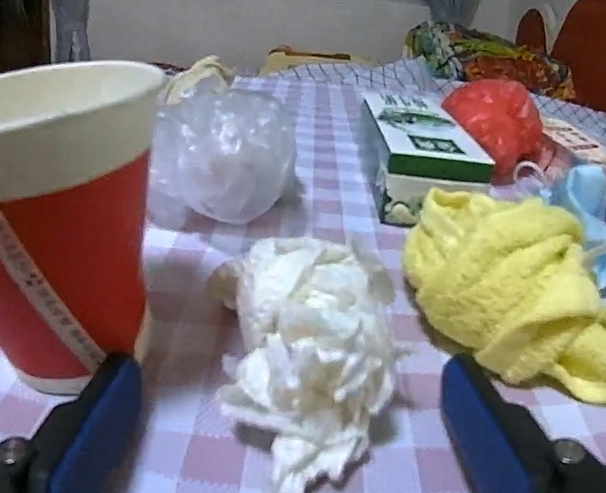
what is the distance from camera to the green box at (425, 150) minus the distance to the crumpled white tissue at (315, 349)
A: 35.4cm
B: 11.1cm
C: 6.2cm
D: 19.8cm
B
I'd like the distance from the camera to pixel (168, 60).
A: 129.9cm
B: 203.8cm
B
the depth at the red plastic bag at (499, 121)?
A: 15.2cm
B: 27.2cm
B
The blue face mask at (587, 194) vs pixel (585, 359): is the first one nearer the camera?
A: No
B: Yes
A
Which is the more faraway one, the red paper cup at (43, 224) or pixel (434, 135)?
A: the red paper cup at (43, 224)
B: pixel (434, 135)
B
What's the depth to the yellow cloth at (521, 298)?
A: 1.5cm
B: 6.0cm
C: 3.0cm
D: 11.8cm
D
